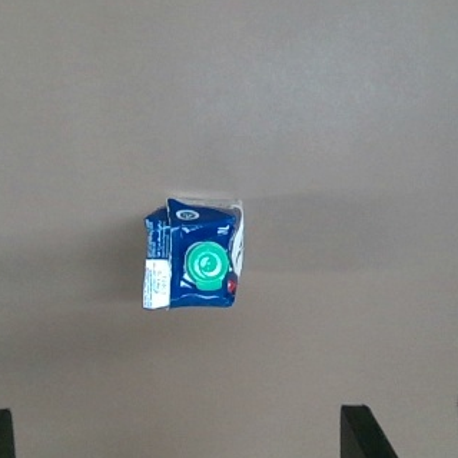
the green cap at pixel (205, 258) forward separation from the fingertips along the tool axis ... 24.4 cm
